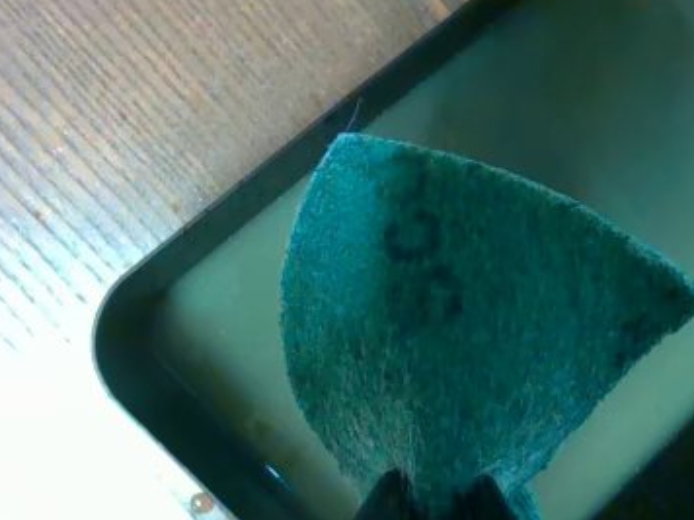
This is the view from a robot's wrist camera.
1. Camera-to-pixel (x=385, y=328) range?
0.092 m.
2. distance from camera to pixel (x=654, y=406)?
0.238 m.
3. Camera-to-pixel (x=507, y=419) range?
0.085 m.
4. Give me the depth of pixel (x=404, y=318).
0.090 m.
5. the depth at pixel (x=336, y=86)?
0.224 m.
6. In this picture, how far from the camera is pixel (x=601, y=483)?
0.236 m.
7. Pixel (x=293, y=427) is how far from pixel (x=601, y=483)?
0.123 m.
